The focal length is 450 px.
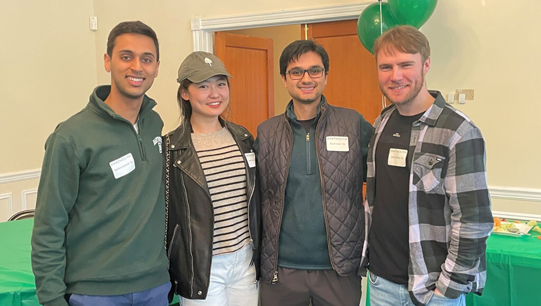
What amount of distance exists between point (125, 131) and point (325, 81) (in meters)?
0.87

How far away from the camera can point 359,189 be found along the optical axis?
191cm

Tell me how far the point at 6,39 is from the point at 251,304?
371cm

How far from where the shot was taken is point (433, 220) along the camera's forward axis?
1.51 m

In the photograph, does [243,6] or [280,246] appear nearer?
[280,246]

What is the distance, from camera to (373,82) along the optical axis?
4.04m

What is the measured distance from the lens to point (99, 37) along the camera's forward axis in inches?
194

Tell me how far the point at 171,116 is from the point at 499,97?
3060 mm

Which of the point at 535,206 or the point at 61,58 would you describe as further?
the point at 61,58

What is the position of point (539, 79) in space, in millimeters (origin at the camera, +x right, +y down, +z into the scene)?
(1903, -521, 3149)

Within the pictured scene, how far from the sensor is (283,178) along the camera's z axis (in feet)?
6.06

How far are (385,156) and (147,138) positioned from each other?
0.87 m

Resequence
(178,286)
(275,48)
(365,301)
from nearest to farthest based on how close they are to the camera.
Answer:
(178,286)
(365,301)
(275,48)

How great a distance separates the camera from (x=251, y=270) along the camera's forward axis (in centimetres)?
188

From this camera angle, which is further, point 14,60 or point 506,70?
point 14,60

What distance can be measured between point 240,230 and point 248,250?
0.10 m

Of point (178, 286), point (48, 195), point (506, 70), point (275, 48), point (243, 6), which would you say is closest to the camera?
point (48, 195)

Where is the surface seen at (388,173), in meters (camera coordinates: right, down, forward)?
(0.43, 0.07, 1.63)

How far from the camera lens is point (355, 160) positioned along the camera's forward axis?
6.08ft

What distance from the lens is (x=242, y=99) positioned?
478 cm

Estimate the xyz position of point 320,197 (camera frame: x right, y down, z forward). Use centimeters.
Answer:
(21, 18, 182)

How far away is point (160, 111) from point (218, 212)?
3152 mm

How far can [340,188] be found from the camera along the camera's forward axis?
1.81 metres
